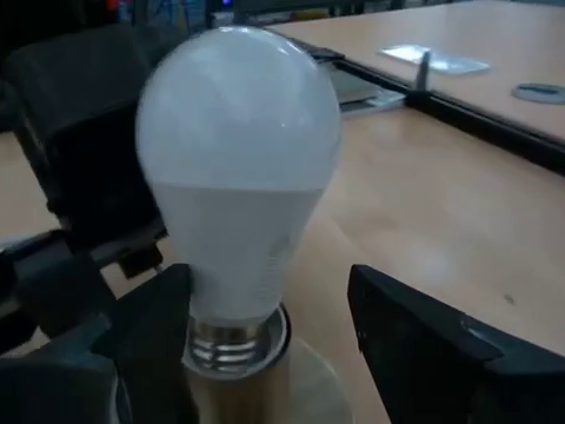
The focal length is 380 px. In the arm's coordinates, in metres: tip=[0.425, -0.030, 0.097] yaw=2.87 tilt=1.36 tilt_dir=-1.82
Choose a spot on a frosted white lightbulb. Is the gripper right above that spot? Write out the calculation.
Frosted white lightbulb: at (240, 116)
Going straight down, the gripper lands at: (268, 280)
Gap right in the picture ≈ -0.005 m
Gap up in the picture ≈ -0.005 m, after correcting for the viewing angle (in raw pixels, the point is above the landing spot)
Picture right, in the arm's axes = (cos(yaw), sin(yaw)) = (cos(2.87), sin(2.87)) = (-0.963, 0.268)
Picture up, in the arm's axes = (-sin(yaw), cos(yaw)) = (-0.268, -0.963)
Move = gap right × picture right + gap up × picture up = -0.005 × (-0.963, 0.268) + (-0.005) × (-0.268, -0.963) = (0.006, 0.003) m
Goal = tip + move = (0.425, -0.030) + (0.006, 0.003) = (0.431, -0.027) m
Length of the move = √(0.006² + 0.003²) = 0.007 m
Lined up (within 0.02 m)? 0.007 < 0.02, so yes
